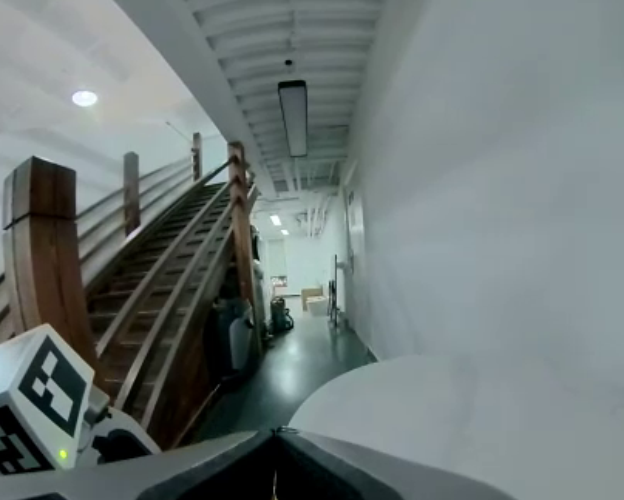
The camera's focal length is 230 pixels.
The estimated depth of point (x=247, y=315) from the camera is 2.02 meters.
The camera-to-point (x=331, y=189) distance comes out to 3.97 meters.
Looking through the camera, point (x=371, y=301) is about 2.39 meters away.
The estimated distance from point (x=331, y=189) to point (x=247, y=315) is 2.69 meters.
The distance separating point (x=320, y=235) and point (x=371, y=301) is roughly 2.04 meters.
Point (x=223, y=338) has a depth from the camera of 1.71 meters.
